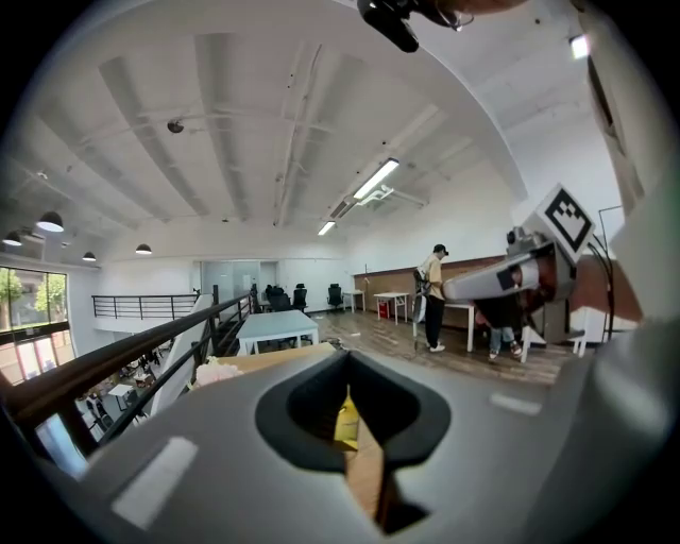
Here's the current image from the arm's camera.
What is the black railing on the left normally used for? Keeping people from falling off the edge
distance pixel column 330, row 148 and the spot at pixel column 345, row 420 3.31 m.
does pixel column 359, row 238 sit closer to the lens than the spot at pixel column 345, row 420 does Nope.
Tell me which of pixel column 448, row 332 and pixel column 261, row 272 is more distant from the lens. Pixel column 261, row 272.
What's the depth to pixel column 290, row 248? 5.69 m.
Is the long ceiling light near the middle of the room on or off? The long ceiling light is on.
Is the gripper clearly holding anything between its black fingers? No, nothing is clearly held
